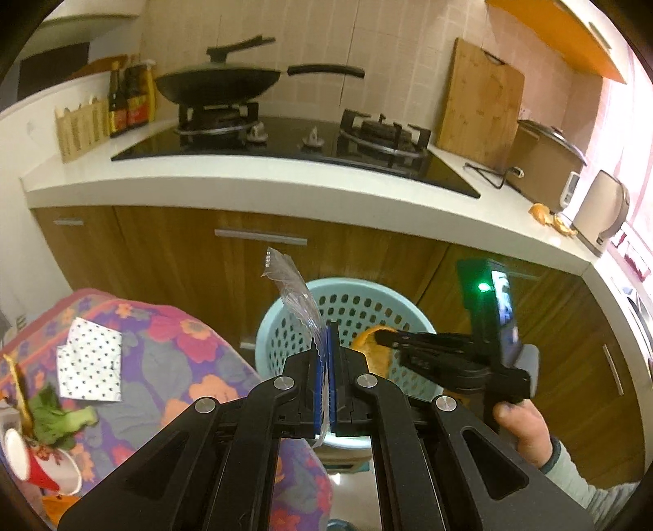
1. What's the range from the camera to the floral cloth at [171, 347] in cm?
About 21.8 centimetres
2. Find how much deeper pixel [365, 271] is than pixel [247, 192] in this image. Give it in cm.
About 11.5 centimetres
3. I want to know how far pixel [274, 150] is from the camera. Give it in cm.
About 35.9 centimetres
